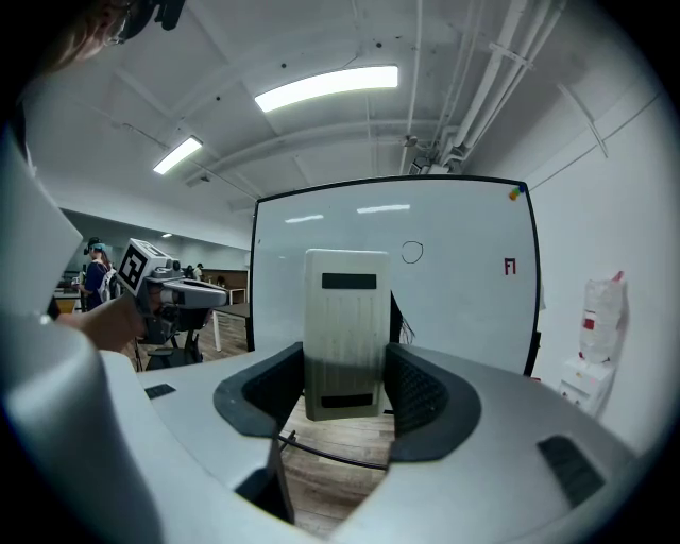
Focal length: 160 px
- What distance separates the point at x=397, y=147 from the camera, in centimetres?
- Approximately 238.4 centimetres
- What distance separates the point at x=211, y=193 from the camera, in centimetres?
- Approximately 348.4 centimetres
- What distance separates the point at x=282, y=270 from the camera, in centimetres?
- Approximately 67.6 centimetres
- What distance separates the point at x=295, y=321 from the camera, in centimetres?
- Approximately 64.1 centimetres
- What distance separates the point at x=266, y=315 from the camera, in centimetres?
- Approximately 69.2 centimetres
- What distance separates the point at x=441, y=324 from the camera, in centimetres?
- Approximately 47.7 centimetres
